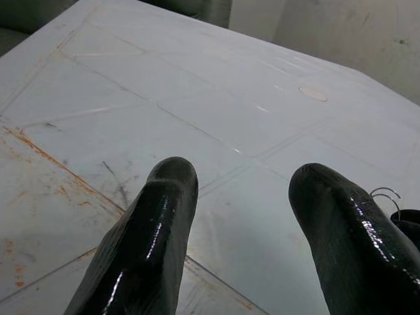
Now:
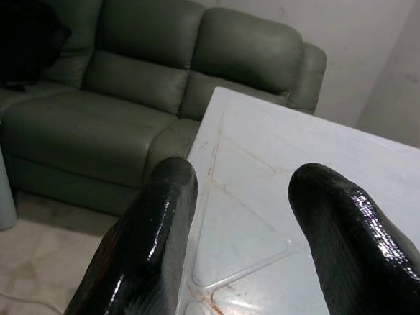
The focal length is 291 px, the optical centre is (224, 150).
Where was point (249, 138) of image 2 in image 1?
[125, 29]
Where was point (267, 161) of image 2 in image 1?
[140, 45]
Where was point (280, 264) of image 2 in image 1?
[123, 111]
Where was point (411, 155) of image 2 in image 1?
[302, 59]
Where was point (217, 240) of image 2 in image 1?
[47, 92]
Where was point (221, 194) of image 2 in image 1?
[68, 62]
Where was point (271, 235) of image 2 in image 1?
[120, 92]
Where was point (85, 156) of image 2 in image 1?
out of view
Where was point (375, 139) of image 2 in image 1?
[270, 46]
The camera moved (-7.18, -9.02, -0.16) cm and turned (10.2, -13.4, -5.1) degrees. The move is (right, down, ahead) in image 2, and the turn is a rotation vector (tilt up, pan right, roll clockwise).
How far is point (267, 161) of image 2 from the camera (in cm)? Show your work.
Match in image 1: (140, 45)
Lens distortion: small
Corrected for the turn = (140, 45) rotated by (-10.2, 13.4, 5.1) degrees = (219, 100)
Disparity in y = 100 - 161 = -61 px
Pixels from centre = 100 - 150 = -50 px
Depth = (focal length × move down - pixels from centre × move ahead) / disparity = (291 × (-9.02) - (-50) × (-0.16)) / (-61) = (-2624.82 - 8) / (-61) = -2632.82 / (-61) = 43.2 cm
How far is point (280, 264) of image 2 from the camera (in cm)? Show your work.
Match in image 1: (123, 111)
Lens distortion: small
Corrected for the turn = (123, 111) rotated by (-10.2, 13.4, 5.1) degrees = (197, 158)
Disparity in y = 158 - 264 = -106 px
Pixels from centre = 158 - 150 = 8 px
Depth = (focal length × move down - pixels from centre × move ahead) / disparity = (291 × (-9.02) - 8 × (-0.16)) / (-106) = (-2624.82 - (-1.28)) / (-106) = -2623.54 / (-106) = 24.8 cm
